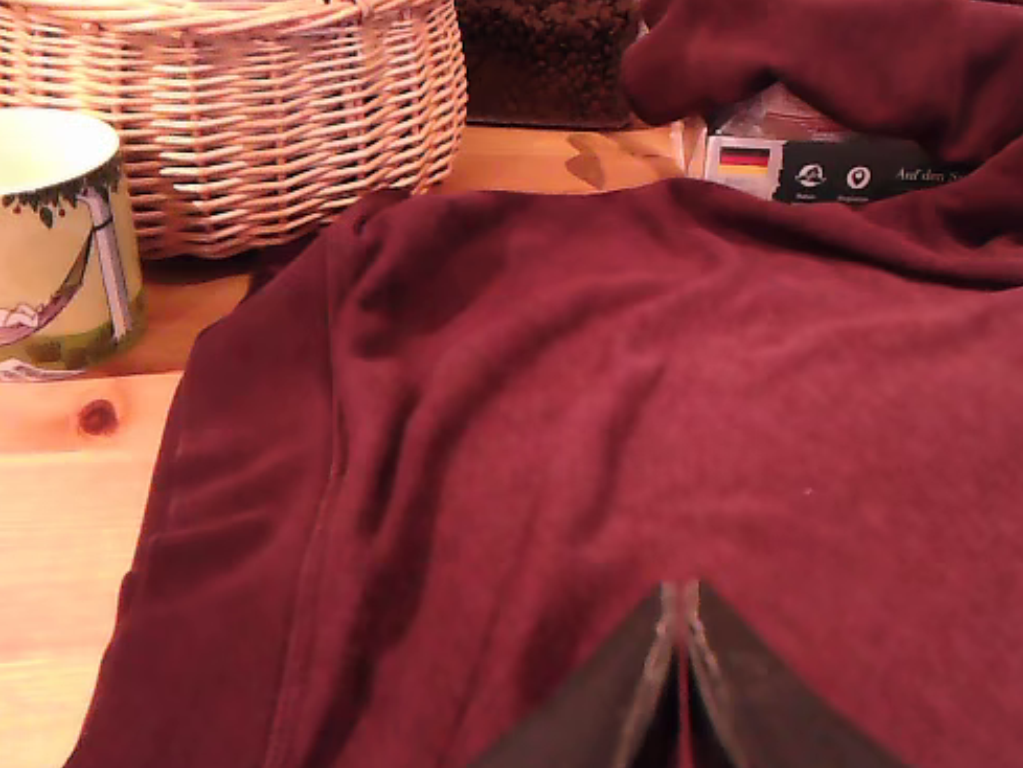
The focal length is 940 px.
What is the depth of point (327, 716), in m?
0.25
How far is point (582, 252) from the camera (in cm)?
46.1
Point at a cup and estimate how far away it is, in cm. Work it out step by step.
Location: (55, 300)
Edge pixels: (55, 111), (55, 377)
Apparent size = 377 - 111 = 266 px
Real size: about 11.0 cm
Distance = focal length * real size / apparent size = 940 * 11.0 / 266 = 38.9 cm
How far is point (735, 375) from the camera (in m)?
0.39
